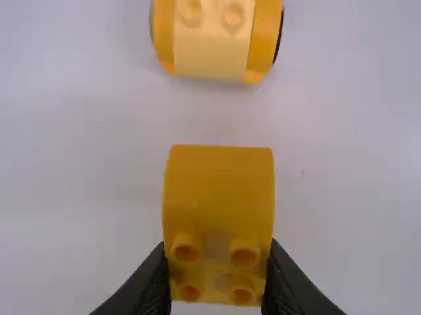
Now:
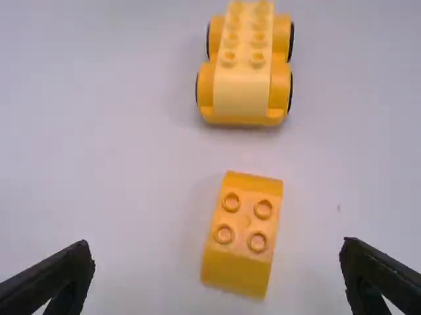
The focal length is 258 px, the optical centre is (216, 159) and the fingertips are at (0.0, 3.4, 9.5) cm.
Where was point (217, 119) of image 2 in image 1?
[180, 74]
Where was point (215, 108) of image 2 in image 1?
[178, 67]
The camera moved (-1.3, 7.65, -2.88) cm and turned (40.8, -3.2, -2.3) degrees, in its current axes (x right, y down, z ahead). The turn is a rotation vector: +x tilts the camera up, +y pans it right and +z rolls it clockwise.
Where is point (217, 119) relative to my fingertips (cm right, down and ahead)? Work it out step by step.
Match in image 1: (180, 74)
Lens distortion: small
Without the rotation = (180, 74) rotated by (-40.8, 3.2, 2.3) degrees = (194, 265)
Parallax in y = 265 - 119 = 146 px
Pixels from centre = 265 - 159 = 106 px
Depth = (focal length * move down - pixels from centre * move ahead) / parallax = (258 * 7.65 - 106 * (-2.88)) / 146 = (1973.7 - (-305.28)) / 146 = 2278.98 / 146 = 15.6 cm
Right of the camera = (x - centre x) * depth / focal length = (217 - 216) * 15.6 / 258 = 0.1 cm
Down from the camera = (y - centre y) * depth / focal length = (119 - 159) * 15.6 / 258 = -2.4 cm
From the fingertips = (right, down, depth) - fingertips = (0.1, -2.4, 15.6) - (0.0, 3.4, 9.5) = (0.1, -5.8, 6.1) cm
Would closing now pinch that exact spot? no
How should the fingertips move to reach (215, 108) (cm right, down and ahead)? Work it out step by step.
Match in image 1: (178, 67)
Lens distortion: small
Without the rotation = (178, 67) rotated by (-40.8, 3.2, 2.3) degrees = (193, 258)
Parallax in y = 258 - 108 = 150 px
Pixels from centre = 258 - 159 = 99 px
Depth = (focal length * move down - pixels from centre * move ahead) / parallax = (258 * 7.65 - 99 * (-2.88)) / 150 = (1973.7 - (-285.12)) / 150 = 2258.82 / 150 = 15.1 cm
Right of the camera = (x - centre x) * depth / focal length = (215 - 216) * 15.1 / 258 = -0.1 cm
Down from the camera = (y - centre y) * depth / focal length = (108 - 159) * 15.1 / 258 = -3.0 cm
From the fingertips = (right, down, depth) - fingertips = (-0.1, -3.0, 15.1) - (0.0, 3.4, 9.5) = (-0.1, -6.4, 5.6) cm
Would closing now pinch that exact spot? no
